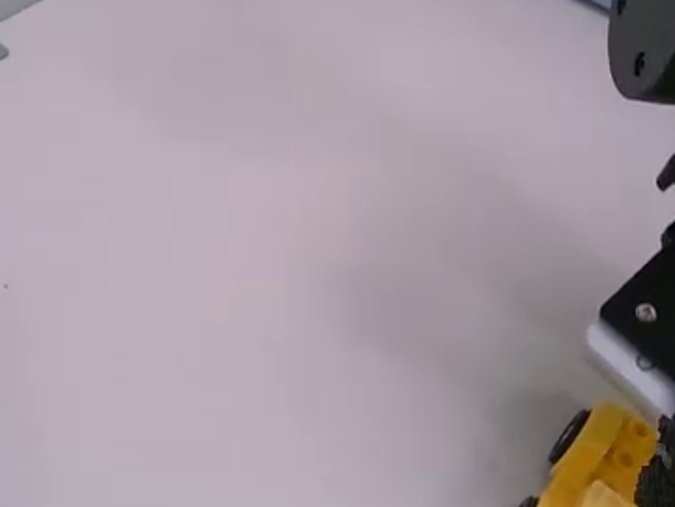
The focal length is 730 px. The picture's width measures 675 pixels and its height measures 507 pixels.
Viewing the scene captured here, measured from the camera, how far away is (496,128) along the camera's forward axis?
45.0 cm

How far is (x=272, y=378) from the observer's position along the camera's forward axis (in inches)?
12.97

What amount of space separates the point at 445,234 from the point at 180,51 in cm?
20.8

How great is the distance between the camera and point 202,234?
0.372 metres

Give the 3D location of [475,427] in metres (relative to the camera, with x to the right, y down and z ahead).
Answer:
(0.060, 0.076, 0.331)

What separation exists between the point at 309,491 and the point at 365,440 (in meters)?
0.033

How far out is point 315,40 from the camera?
481 millimetres

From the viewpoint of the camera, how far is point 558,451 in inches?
12.40

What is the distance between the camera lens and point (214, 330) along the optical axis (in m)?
0.340

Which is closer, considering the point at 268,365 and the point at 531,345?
the point at 268,365

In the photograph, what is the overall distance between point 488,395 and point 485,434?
1.9cm

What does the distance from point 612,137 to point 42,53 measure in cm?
35.9

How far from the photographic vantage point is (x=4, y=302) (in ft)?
1.088

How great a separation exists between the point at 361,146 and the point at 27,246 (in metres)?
0.192

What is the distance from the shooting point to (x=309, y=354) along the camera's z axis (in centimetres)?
34.0

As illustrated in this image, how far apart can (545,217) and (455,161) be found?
5.9cm

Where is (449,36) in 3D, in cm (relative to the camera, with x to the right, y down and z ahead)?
(7.6, -14.9, 50.0)

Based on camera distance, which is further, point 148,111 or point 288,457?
point 148,111

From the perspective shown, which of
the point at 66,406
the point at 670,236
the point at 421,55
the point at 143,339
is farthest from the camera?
the point at 421,55

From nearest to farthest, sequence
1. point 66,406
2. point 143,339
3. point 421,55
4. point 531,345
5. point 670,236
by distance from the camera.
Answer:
point 670,236, point 66,406, point 143,339, point 531,345, point 421,55

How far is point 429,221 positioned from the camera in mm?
398

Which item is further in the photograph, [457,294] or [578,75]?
[578,75]

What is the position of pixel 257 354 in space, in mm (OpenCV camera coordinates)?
(-37, 46, 336)
